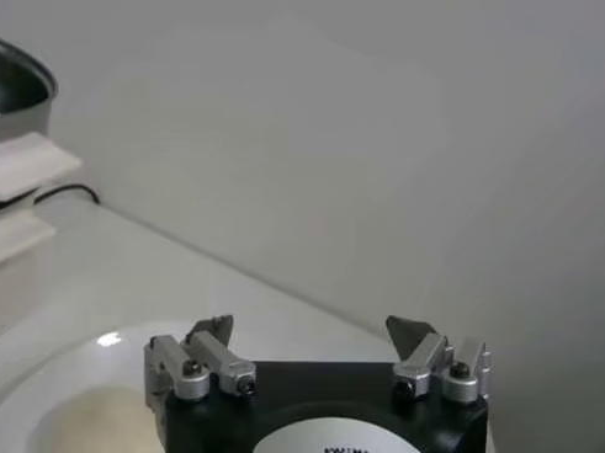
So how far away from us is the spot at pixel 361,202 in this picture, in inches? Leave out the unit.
19.8
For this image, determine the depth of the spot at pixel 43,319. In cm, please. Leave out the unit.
39.5
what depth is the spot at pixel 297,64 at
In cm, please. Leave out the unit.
45.6
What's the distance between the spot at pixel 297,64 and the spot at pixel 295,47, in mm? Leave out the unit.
18
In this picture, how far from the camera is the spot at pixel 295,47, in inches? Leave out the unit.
17.7
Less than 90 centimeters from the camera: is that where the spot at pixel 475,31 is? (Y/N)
Y
